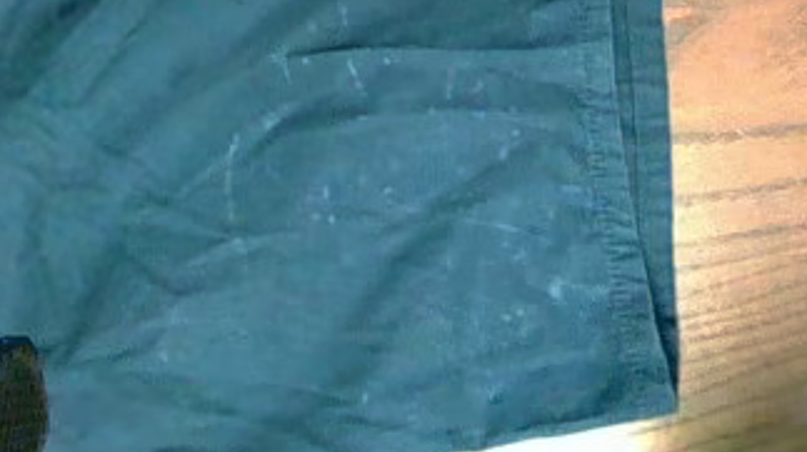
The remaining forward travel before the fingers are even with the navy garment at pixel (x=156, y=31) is 228 mm.
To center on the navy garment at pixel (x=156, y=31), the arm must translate left.
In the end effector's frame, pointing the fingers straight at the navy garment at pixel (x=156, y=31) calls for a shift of 112 mm to the left and 32 mm down.
